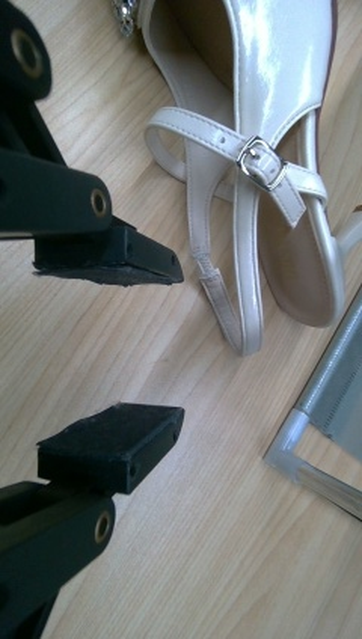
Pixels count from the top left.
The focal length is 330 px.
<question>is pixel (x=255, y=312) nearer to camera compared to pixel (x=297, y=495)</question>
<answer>Yes.</answer>
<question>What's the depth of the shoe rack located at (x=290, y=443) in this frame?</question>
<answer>189 millimeters from the camera.</answer>
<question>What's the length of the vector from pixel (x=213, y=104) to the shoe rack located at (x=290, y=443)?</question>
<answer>I get 195 millimeters.</answer>
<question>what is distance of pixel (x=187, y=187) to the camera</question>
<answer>Roughly 172 millimeters.</answer>
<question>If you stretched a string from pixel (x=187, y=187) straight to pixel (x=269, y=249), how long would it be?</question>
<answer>About 54 millimeters, straight-line.</answer>
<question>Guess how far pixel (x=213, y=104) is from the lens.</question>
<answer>179 millimeters or so.</answer>
